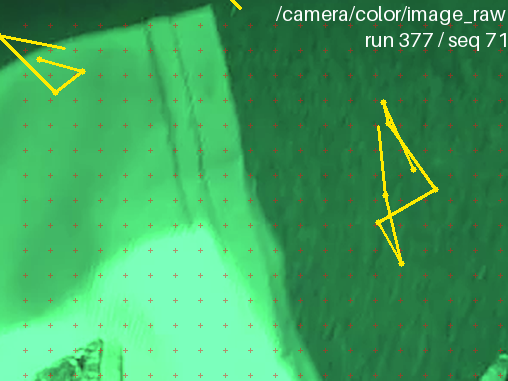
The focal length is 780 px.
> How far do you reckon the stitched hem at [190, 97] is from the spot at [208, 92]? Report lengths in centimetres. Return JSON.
{"value_cm": 0.7}
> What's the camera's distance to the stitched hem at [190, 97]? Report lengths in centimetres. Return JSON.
{"value_cm": 26.2}
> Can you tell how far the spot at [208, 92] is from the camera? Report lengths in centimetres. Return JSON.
{"value_cm": 26.5}
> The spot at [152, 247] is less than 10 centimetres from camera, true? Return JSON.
{"value": false}
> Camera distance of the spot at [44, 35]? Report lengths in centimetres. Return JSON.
{"value_cm": 25.7}
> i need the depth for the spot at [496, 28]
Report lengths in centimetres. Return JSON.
{"value_cm": 30.1}
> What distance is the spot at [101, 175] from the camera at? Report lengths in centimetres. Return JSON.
{"value_cm": 24.6}
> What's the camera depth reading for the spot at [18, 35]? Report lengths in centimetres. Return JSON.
{"value_cm": 25.4}
